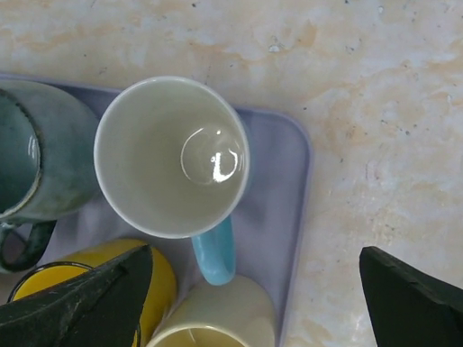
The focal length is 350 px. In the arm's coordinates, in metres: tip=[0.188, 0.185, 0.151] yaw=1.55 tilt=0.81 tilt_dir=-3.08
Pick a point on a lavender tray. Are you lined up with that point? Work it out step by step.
Lavender tray: pixel (269, 214)
Going straight down, the gripper lands at: (272, 220)
Gap right in the image ≈ -0.003 m
Gap up in the image ≈ 0.005 m
Image right, in the arm's axes = (cos(yaw), sin(yaw)) = (cos(1.55), sin(1.55)) = (0.021, 1.000)
Image up, in the arm's axes = (-sin(yaw), cos(yaw)) = (-1.000, 0.021)
Move = gap right × image right + gap up × image up = -0.003 × (0.021, 1.000) + 0.005 × (-1.000, 0.021) = (-0.005, -0.003) m
Goal = tip + move = (0.188, 0.185) + (-0.005, -0.003) = (0.183, 0.182) m
Length of the move = √((-0.005)² + (-0.003)²) = 0.006 m
Lined up (within 0.02 m)? 0.006 < 0.02, so yes
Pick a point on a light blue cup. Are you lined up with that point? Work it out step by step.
Light blue cup: pixel (173, 151)
Going straight down, the gripper lands at: (272, 220)
Gap right in the image ≈ -0.073 m
Gap up in the image ≈ 0.053 m
Image right, in the arm's axes = (cos(yaw), sin(yaw)) = (cos(1.55), sin(1.55)) = (0.021, 1.000)
Image up, in the arm's axes = (-sin(yaw), cos(yaw)) = (-1.000, 0.021)
Move = gap right × image right + gap up × image up = -0.073 × (0.021, 1.000) + 0.053 × (-1.000, 0.021) = (-0.055, -0.072) m
Goal = tip + move = (0.188, 0.185) + (-0.055, -0.072) = (0.133, 0.113) m
Length of the move = √((-0.055)² + (-0.072)²) = 0.091 m
Lined up (within 0.02 m)? 0.091 ≥ 0.02, so no
